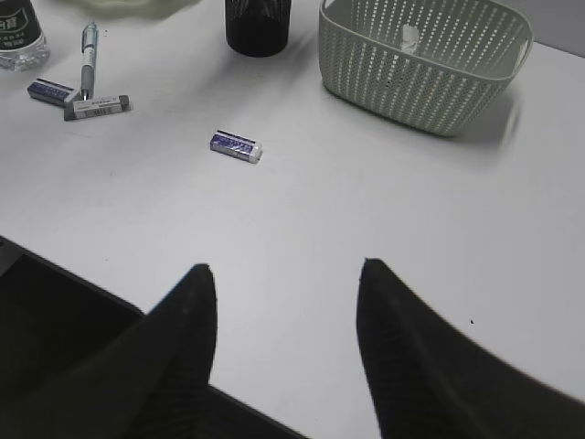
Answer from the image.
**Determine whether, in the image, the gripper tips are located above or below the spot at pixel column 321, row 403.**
Above.

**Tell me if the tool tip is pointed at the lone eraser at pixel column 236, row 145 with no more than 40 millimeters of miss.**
Nope.

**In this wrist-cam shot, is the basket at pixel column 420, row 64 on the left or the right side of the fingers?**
right

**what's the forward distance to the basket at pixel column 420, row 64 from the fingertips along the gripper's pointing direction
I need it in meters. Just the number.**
0.324

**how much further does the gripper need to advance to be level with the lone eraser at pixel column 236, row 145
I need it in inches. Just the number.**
12.6

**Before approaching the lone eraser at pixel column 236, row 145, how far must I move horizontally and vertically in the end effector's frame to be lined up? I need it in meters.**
left: 0.047 / down: 0.056

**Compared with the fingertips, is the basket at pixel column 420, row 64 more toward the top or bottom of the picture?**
Top.

